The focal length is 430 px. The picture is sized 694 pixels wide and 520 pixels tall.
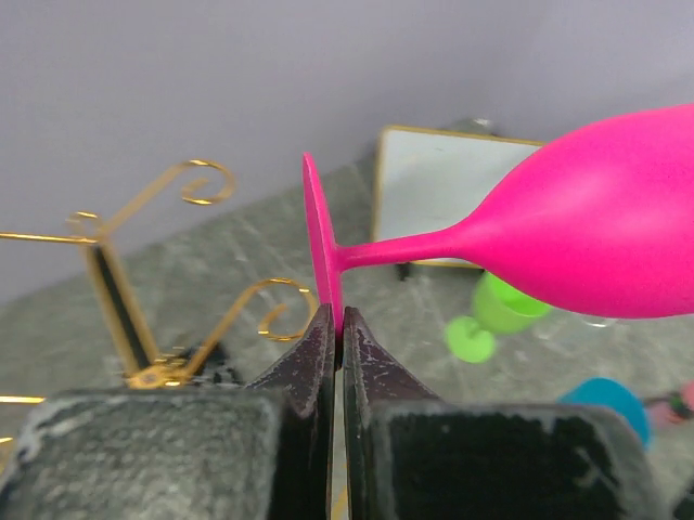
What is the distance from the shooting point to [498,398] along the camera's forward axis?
1.940ft

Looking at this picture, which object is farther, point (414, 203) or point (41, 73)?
point (414, 203)

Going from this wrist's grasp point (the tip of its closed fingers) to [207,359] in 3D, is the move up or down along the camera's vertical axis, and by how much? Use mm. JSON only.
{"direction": "down", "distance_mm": 107}

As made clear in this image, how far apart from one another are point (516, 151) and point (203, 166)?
0.487 metres

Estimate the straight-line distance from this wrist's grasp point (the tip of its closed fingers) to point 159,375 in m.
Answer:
0.187

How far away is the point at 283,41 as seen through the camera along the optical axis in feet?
1.716

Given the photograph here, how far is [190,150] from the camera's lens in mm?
567

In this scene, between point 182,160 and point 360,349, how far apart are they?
0.546 meters

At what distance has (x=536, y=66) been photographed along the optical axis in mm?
813

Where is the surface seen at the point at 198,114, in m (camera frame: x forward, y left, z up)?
(0.534, 0.186, 0.188)

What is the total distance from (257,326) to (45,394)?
27.0cm

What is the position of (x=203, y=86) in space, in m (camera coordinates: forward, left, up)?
(0.506, 0.171, 0.212)

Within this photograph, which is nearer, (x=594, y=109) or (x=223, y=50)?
(x=223, y=50)

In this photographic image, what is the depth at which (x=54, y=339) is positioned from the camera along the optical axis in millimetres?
556

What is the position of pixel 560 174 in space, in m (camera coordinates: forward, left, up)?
(0.142, -0.072, 0.030)

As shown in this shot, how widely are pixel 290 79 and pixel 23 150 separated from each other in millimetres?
322

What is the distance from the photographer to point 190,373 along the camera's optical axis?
20.74 inches

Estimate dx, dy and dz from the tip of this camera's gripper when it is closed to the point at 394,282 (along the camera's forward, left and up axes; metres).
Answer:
(0.524, -0.075, -0.012)

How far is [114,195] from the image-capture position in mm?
553

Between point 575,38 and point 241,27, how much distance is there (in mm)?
591

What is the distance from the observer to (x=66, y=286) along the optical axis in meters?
0.598

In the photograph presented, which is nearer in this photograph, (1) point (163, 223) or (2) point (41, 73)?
(2) point (41, 73)

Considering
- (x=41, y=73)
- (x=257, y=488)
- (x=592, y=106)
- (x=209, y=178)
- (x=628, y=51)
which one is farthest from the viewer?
(x=592, y=106)

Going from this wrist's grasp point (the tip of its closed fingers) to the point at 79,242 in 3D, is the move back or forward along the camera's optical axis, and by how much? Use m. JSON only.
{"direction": "forward", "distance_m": 0.181}

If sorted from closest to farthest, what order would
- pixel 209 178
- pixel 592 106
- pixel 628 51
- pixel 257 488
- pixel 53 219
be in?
pixel 257 488 < pixel 53 219 < pixel 209 178 < pixel 628 51 < pixel 592 106

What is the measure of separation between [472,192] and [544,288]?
55.5 centimetres

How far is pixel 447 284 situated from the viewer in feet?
2.243
